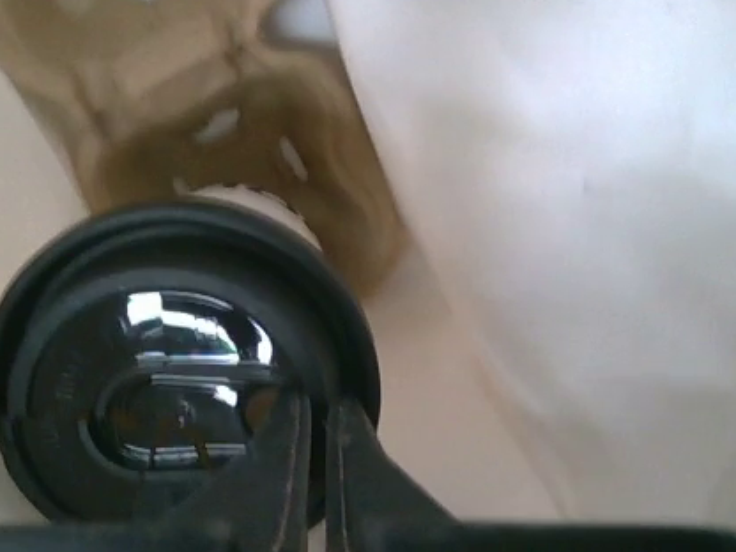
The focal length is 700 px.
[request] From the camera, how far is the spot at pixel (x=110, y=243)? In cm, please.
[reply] Around 14.7 cm
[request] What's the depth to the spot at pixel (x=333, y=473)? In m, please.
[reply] Around 0.095 m
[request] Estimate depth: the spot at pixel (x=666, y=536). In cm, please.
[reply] Around 3.4 cm
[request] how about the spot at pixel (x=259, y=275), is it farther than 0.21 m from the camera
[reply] No
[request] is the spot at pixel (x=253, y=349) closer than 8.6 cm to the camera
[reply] No
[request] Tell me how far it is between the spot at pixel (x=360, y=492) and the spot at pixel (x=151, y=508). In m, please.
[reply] Around 0.079 m
